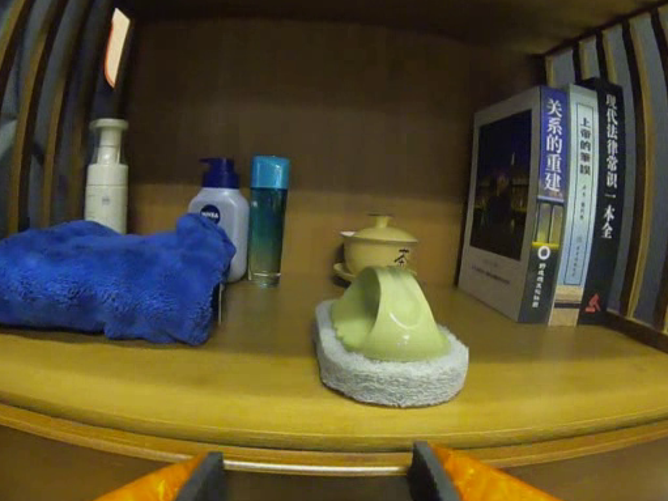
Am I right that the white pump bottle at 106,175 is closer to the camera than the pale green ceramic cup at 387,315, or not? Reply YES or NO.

NO

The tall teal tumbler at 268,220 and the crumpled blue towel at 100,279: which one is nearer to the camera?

Going with the crumpled blue towel.

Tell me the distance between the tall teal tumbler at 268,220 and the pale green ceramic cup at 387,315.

0.242 m or so.

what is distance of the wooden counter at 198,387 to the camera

The camera is 0.180 m from the wooden counter at 198,387.

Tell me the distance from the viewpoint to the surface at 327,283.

Its depth is about 0.446 m.

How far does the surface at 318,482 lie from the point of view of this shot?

0.131 m, roughly.

